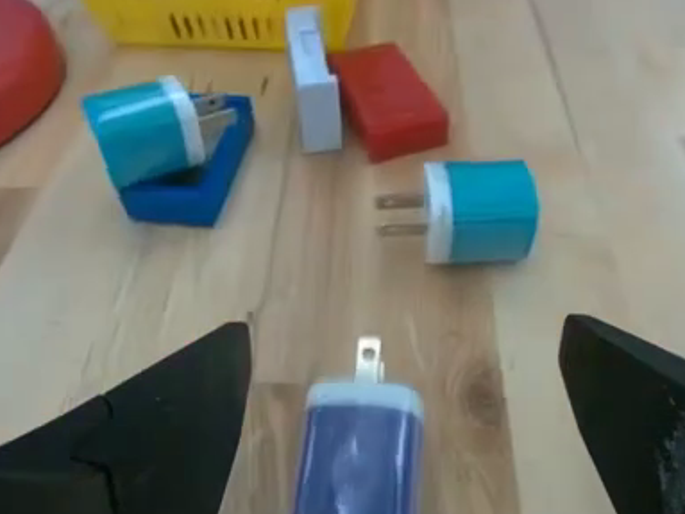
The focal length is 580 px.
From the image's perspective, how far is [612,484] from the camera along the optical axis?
0.090m

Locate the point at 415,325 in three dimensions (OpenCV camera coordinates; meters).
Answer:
(0.024, 0.022, 0.188)

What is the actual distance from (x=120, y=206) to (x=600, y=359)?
0.194 m

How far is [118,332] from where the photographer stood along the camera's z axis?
0.193 meters

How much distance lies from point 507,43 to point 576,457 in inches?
8.42

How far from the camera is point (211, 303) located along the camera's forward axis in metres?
0.198

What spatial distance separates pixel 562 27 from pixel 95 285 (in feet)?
0.856

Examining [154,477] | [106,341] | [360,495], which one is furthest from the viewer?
[106,341]

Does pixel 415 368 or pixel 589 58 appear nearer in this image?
pixel 415 368

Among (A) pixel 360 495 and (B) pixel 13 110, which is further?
(B) pixel 13 110

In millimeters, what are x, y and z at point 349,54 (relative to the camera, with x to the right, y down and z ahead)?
(3, -92, 262)

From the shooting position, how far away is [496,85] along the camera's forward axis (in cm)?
27.0

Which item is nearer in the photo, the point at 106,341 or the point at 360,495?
the point at 360,495

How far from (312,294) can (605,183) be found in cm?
12.5

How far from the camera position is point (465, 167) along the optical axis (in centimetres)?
18.9

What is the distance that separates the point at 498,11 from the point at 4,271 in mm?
273

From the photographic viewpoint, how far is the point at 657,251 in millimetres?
202

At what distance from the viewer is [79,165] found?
249mm

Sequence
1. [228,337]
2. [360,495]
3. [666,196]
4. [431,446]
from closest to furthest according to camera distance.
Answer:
[228,337], [360,495], [431,446], [666,196]

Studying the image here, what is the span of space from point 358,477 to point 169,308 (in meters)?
0.098

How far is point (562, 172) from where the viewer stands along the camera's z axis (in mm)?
230

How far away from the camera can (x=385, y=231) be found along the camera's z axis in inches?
8.47

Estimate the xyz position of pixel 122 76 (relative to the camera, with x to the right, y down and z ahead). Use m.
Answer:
(-0.111, -0.091, 0.292)
